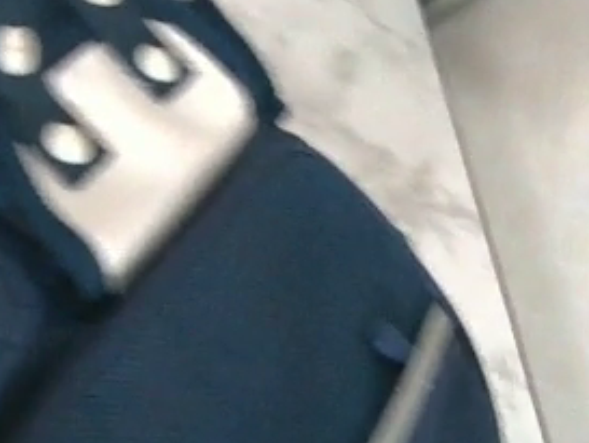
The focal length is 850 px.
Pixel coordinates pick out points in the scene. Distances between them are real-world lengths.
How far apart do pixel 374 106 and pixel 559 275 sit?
0.694ft

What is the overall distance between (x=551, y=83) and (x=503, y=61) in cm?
4.9

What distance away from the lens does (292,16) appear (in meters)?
0.595

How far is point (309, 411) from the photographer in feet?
0.942

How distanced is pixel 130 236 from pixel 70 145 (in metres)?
0.034

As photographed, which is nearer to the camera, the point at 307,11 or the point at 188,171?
the point at 188,171

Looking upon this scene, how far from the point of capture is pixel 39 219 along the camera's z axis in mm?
242

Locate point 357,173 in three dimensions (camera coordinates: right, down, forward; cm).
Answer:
(4.1, -3.1, 58.6)

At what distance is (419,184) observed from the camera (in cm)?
64.4

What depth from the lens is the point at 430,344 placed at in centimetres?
34.0

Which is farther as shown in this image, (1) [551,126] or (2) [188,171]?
(1) [551,126]

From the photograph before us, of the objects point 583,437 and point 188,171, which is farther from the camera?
point 583,437

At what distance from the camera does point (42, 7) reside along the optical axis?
0.288 metres

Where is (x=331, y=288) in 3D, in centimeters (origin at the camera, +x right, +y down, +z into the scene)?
(1.3, 2.5, 31.7)

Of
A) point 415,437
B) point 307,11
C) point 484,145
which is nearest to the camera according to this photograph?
point 415,437

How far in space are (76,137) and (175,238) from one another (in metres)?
0.045

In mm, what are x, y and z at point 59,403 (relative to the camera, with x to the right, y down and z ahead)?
(-64, 49, 221)

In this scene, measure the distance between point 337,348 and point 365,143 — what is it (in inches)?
12.58

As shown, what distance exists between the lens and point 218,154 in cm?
31.1

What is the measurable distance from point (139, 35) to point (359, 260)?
11.7 centimetres

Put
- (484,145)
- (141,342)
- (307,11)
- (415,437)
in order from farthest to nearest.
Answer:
(484,145)
(307,11)
(415,437)
(141,342)

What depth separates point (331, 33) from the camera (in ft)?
2.056

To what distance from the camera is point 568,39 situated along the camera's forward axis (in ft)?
2.353
